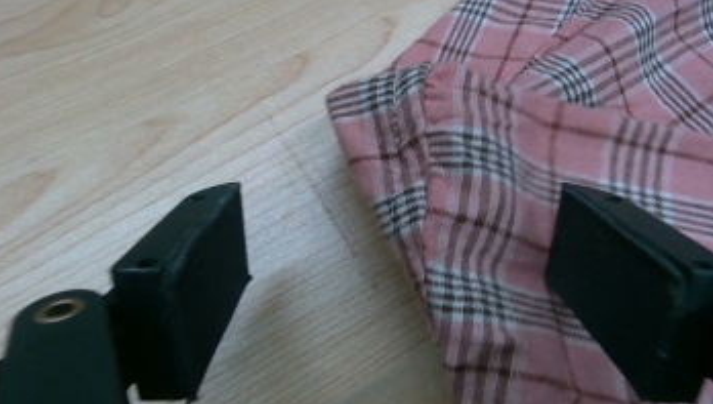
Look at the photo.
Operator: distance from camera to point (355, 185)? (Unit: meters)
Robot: 0.126 m
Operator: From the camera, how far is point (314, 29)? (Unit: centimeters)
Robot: 15.2 cm
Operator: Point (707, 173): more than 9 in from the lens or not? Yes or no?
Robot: no
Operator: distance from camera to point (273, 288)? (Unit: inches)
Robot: 4.5 in
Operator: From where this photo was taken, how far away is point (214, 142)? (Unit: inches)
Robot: 5.2 in
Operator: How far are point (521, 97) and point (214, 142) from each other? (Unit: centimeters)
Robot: 8.7 cm
